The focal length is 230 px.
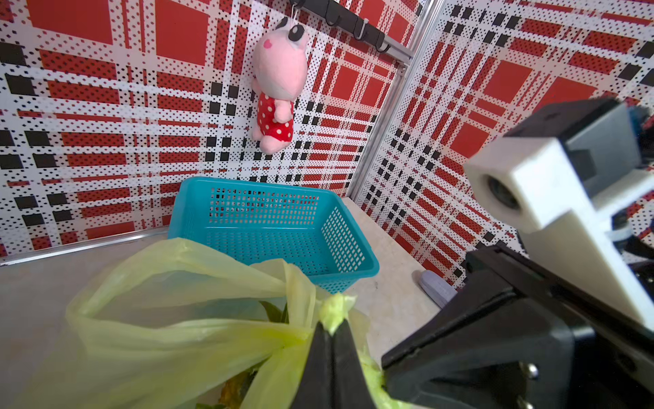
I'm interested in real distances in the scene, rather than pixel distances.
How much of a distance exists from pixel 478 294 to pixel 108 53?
485 mm

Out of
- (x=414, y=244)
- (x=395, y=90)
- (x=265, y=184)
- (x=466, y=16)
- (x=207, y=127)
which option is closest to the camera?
(x=207, y=127)

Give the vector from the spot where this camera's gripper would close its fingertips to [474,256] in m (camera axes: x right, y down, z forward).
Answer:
(0.098, -0.016, 0.061)

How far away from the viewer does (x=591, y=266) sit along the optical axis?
9.7 centimetres

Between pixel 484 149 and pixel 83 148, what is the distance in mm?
520

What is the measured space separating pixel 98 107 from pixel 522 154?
49.6cm

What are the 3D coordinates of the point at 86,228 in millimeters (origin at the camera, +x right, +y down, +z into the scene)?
(-449, 46, 421)

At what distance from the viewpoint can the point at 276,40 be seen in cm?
35.4

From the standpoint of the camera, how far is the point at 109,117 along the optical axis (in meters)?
0.350

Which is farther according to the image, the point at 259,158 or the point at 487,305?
the point at 259,158

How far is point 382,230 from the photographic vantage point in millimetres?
748

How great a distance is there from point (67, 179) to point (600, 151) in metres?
0.588

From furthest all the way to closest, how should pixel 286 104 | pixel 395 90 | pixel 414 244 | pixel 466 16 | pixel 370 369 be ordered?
pixel 414 244, pixel 395 90, pixel 466 16, pixel 286 104, pixel 370 369

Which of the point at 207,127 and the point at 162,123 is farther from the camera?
the point at 207,127

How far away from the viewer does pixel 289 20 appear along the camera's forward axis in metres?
0.388

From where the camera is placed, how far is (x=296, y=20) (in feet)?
1.407

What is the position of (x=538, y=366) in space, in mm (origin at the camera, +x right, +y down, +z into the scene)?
(87, 64, 95)

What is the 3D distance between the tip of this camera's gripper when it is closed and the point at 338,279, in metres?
0.308

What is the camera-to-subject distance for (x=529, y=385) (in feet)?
0.311

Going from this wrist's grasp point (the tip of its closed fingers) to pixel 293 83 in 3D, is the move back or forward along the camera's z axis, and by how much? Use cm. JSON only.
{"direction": "forward", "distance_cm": 27.9}

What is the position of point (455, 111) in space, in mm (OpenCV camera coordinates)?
(336, -229, 618)

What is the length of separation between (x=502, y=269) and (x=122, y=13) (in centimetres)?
48.3

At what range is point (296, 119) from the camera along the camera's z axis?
0.570 meters

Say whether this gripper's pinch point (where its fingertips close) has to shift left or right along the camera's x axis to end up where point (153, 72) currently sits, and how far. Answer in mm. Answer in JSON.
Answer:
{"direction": "left", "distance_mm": 272}

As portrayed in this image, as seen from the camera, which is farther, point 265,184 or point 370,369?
point 265,184

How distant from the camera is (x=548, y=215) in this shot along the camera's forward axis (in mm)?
90

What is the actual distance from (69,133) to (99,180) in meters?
0.085
